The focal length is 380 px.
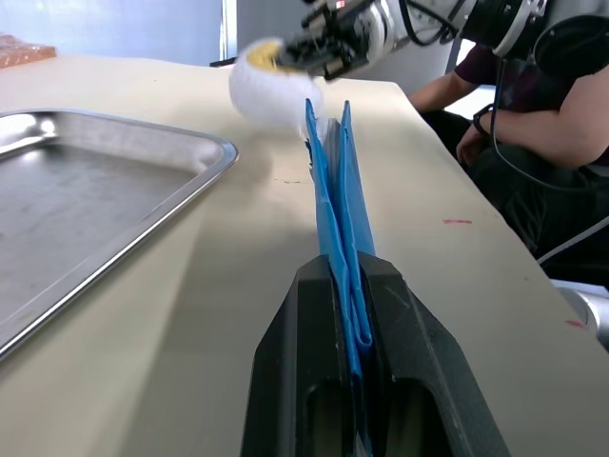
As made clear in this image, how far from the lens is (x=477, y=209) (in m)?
0.271

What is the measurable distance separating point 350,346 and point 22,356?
0.139m

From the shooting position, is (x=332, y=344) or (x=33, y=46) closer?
(x=332, y=344)

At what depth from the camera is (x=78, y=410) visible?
4.88 inches

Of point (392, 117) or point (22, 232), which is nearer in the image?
point (22, 232)

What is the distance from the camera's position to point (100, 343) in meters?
0.147

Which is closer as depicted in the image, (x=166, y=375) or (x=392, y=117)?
(x=166, y=375)

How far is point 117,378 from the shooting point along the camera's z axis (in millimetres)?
135

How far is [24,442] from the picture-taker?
0.114m

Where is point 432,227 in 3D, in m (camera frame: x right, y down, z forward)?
(0.083, 0.000, 0.247)

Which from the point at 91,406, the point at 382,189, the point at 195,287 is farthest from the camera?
the point at 382,189

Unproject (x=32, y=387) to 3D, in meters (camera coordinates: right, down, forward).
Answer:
(-0.095, 0.056, 0.130)

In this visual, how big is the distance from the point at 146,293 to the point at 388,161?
24.1 cm

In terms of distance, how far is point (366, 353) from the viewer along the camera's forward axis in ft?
0.210

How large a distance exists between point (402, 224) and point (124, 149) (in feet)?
0.761

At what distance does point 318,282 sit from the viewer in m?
0.073

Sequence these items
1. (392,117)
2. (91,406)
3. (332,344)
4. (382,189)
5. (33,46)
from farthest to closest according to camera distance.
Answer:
(33,46)
(392,117)
(382,189)
(91,406)
(332,344)

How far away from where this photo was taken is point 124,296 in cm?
17.1

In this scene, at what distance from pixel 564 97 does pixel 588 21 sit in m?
0.516

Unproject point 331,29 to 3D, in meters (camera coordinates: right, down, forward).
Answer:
(0.021, -0.159, 0.303)

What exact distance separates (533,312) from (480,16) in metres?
0.248

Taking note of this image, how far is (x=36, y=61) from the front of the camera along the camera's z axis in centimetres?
58.6

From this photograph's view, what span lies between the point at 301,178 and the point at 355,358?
23.4 cm
